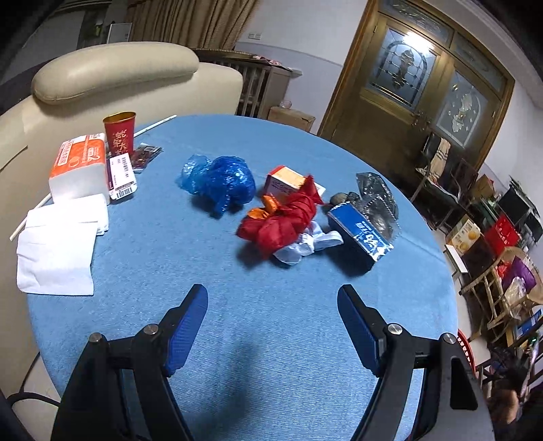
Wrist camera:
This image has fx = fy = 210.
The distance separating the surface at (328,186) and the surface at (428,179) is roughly 201 cm.
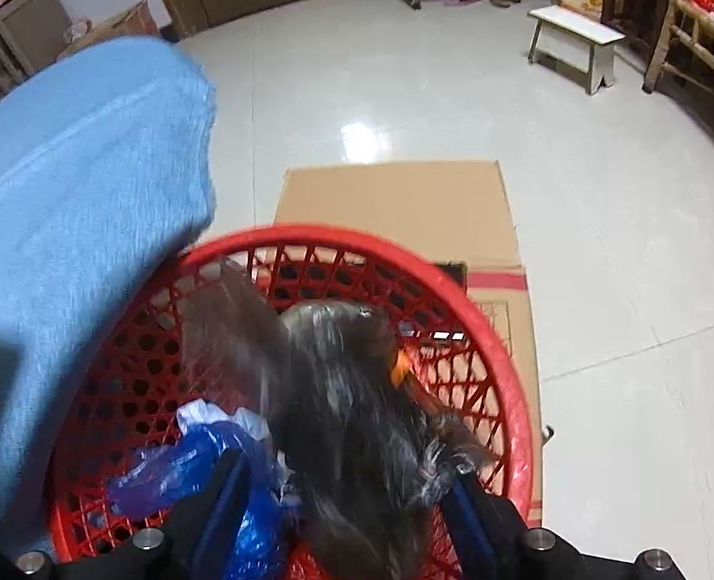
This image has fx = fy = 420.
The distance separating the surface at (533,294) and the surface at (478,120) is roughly 62 cm.
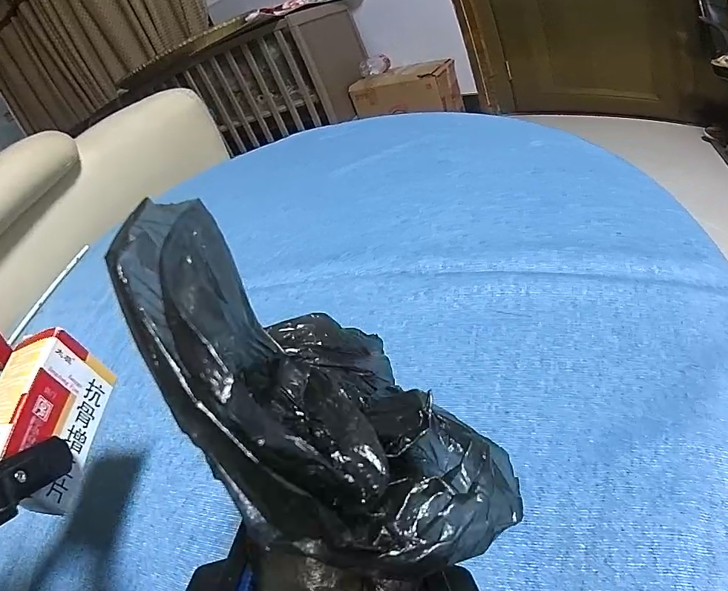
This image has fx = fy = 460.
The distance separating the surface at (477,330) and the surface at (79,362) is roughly 22 cm.
